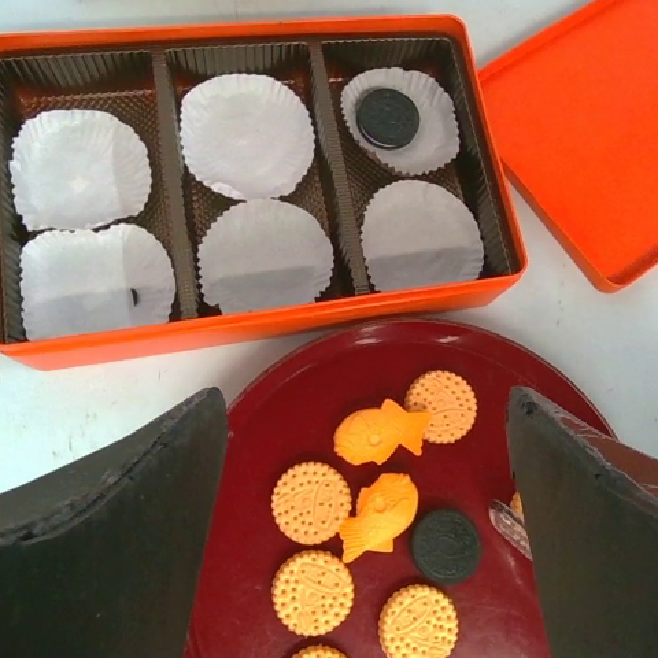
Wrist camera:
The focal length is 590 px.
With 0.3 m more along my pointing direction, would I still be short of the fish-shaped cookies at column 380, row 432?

No

